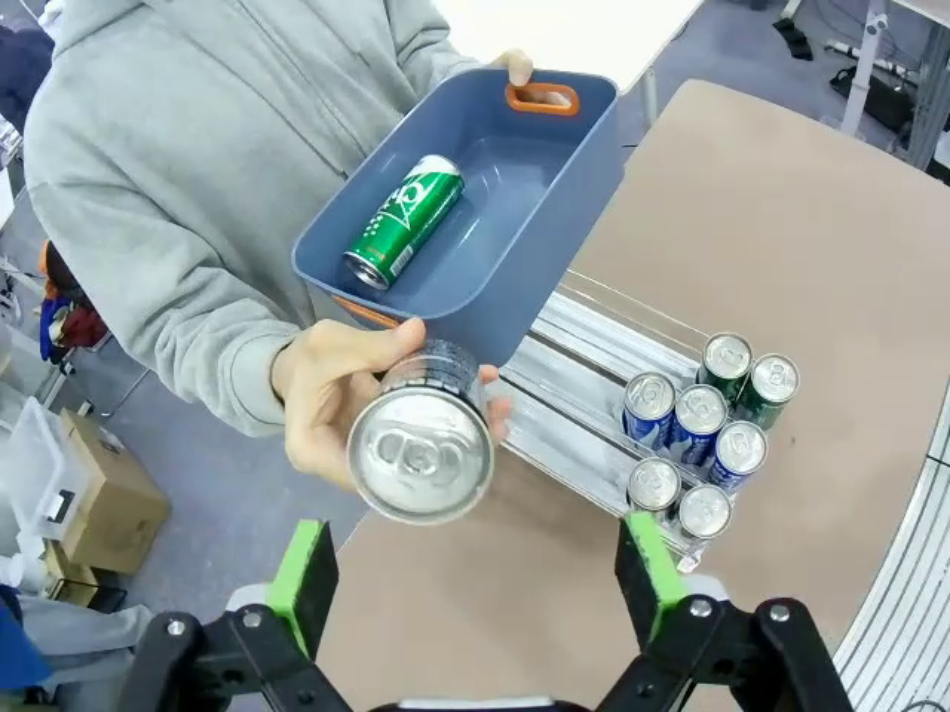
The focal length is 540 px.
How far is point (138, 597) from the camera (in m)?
1.71
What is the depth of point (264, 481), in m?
1.77
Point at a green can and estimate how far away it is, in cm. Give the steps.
Pixel: (426, 193)
Edge pixels: (384, 203), (428, 238)
Apparent span = √((428 - 384)² + (238 - 203)²) = 56 px
True span ≈ 5.4 cm
Distance = focal length · true span / apparent span = 540 · 5.4 / 56 = 52.1 cm
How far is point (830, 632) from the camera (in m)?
0.46
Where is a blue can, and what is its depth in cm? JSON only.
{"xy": [701, 411], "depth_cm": 48.3}
